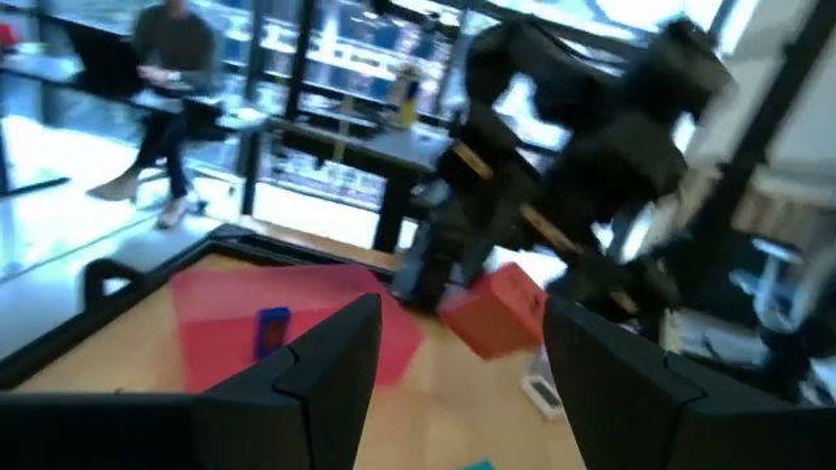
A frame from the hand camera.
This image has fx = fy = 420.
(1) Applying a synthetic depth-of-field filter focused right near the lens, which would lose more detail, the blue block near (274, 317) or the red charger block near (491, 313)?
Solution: the blue block
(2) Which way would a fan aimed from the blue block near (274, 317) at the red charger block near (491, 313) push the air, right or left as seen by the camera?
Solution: right
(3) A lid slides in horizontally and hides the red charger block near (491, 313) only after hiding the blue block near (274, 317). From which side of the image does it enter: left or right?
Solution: left
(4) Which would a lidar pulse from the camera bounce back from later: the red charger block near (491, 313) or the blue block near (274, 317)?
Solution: the blue block
